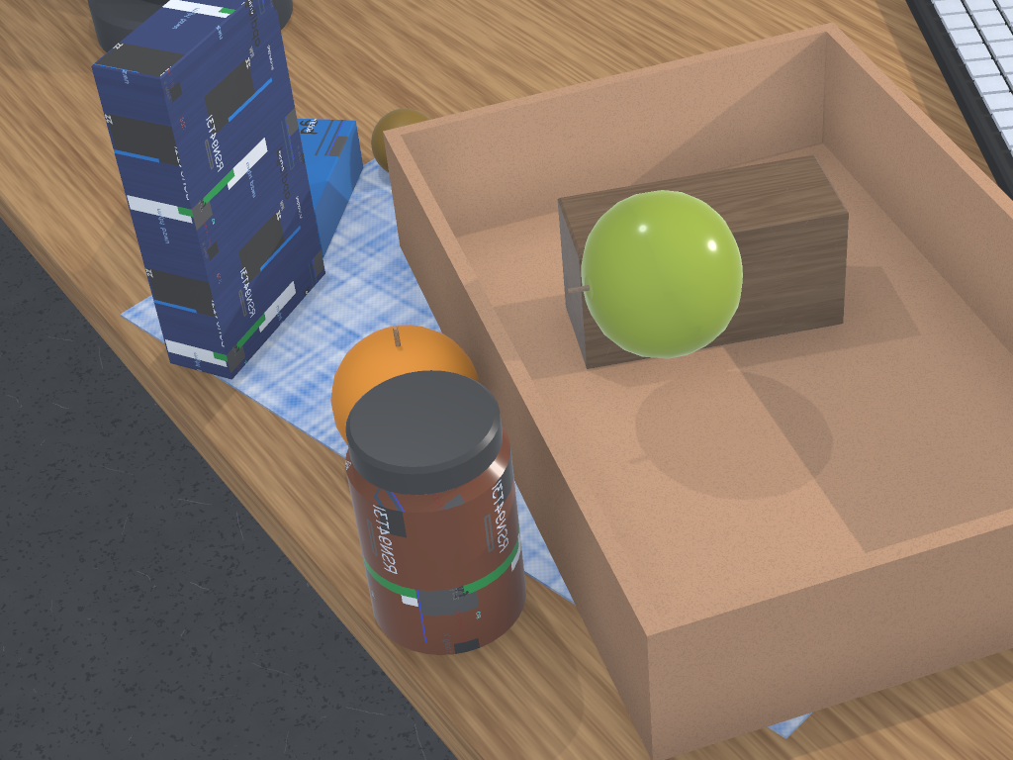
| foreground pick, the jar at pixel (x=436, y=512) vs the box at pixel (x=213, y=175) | the jar |
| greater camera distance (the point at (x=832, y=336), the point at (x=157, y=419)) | the point at (x=157, y=419) |
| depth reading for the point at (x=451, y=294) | 86.0cm |
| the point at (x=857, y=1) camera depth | 115.0cm |
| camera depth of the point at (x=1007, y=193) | 96.0cm |
